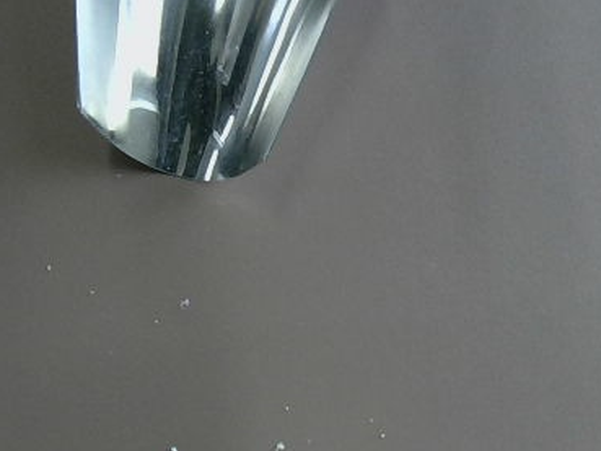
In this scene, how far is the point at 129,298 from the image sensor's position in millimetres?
284

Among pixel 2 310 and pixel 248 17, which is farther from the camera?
pixel 2 310

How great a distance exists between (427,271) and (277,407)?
2.98 inches

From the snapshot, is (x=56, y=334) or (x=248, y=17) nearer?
(x=248, y=17)

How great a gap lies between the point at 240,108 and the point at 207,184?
3.4 centimetres

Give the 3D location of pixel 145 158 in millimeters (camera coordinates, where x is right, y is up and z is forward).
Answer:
(-56, 24, 275)

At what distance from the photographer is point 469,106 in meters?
0.279

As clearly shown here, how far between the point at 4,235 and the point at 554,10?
222mm

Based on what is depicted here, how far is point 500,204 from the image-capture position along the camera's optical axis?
27.7cm

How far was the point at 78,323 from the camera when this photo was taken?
0.285m

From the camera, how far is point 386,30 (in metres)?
0.282

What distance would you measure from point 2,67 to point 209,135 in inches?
3.46

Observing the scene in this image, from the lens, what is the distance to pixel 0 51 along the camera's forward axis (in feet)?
0.952

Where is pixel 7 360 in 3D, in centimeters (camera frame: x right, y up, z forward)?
(-11.1, -5.1, 28.6)

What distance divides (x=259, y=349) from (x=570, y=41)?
161 millimetres

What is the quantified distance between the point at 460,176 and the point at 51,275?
0.158 m

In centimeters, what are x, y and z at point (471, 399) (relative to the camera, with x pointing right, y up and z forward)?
(6.3, -6.4, 27.5)

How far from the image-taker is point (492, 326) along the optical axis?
0.275 m

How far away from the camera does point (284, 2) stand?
0.263 metres

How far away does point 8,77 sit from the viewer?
0.950 feet
